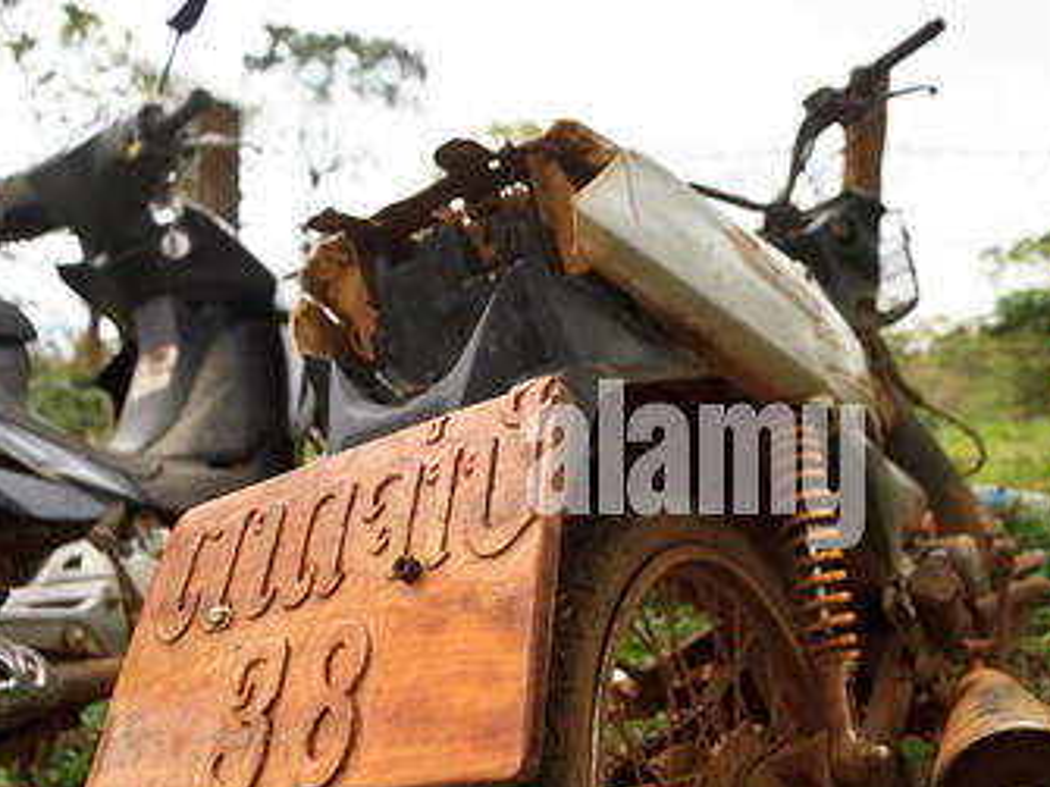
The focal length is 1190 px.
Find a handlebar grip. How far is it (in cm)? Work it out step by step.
Position in the image: (907, 48)
Edge pixels: (869, 73), (945, 20)
Apparent span = √((945 − 869)² + (73 − 20)²) = 93 px
Physical span ≈ 10.0 cm
Depth = focal length × physical span ÷ apparent span = 1190 × 10.0 ÷ 93 = 128.0 cm
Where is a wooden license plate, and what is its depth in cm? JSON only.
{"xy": [340, 631], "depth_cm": 56.2}
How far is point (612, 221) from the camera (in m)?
0.681
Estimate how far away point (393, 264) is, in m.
0.746
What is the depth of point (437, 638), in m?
0.538
